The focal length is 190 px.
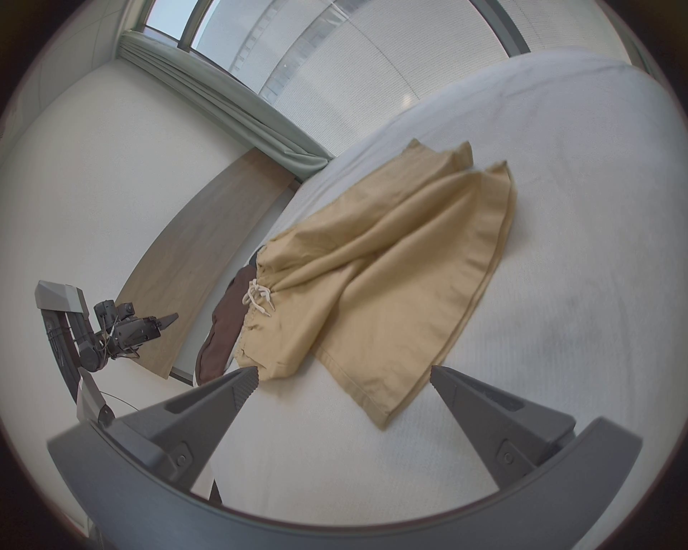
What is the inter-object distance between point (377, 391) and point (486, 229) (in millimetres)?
141

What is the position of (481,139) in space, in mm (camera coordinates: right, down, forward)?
(195, -189, 183)

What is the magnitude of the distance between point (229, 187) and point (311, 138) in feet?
1.996

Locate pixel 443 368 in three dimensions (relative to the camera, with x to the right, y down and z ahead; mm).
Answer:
(50, 46, 79)

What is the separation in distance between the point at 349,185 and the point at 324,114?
94.3cm

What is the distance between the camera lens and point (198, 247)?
32.03 inches

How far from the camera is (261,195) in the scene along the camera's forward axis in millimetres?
1108

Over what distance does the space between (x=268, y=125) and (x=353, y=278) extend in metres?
1.305

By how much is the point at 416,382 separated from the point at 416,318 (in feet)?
0.149

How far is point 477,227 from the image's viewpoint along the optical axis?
117 millimetres

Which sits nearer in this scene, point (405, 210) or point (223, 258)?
point (405, 210)

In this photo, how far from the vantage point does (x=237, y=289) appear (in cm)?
49.8

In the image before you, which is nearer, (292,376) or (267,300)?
(292,376)

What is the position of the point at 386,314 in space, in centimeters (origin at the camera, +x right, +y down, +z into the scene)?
(3.8, 3.4, 15.5)

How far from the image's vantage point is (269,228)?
111.4 cm

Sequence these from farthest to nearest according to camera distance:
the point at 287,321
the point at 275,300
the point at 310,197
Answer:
1. the point at 310,197
2. the point at 275,300
3. the point at 287,321

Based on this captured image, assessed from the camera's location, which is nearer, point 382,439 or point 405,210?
point 382,439

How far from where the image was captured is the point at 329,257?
0.771 ft

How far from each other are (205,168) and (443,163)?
134.3 centimetres

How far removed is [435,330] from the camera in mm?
115

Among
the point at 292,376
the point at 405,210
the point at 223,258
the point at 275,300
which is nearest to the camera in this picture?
the point at 405,210

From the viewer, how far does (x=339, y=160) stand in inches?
34.22

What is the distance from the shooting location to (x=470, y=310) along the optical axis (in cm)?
10.5
